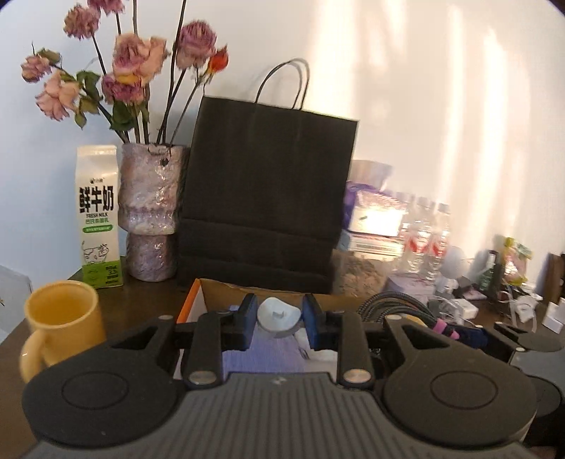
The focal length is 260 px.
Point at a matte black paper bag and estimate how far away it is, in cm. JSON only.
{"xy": [268, 198], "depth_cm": 40.9}
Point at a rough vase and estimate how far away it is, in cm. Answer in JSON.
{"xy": [150, 212], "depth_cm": 38.7}
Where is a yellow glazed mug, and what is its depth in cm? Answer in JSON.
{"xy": [64, 325], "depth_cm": 17.8}
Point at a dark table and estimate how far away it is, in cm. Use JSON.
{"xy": [141, 297], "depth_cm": 38.6}
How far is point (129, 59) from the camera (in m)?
0.233
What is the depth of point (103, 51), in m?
0.373
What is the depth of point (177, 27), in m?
0.388
